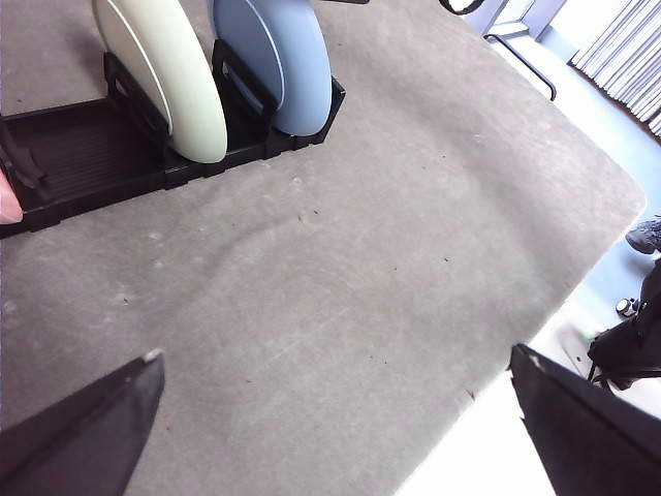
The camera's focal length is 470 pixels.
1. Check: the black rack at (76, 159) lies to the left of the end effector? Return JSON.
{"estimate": true}
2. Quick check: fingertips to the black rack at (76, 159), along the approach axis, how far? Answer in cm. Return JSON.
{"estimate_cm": 33.6}
